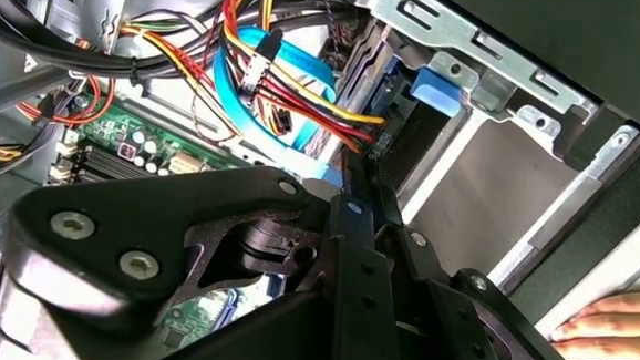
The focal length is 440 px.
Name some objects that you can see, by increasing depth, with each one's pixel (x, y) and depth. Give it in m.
- blue plastic latch: [429, 88], 0.145 m
- green circuit board: [122, 133], 0.310 m
- green circuit board: [192, 320], 0.397 m

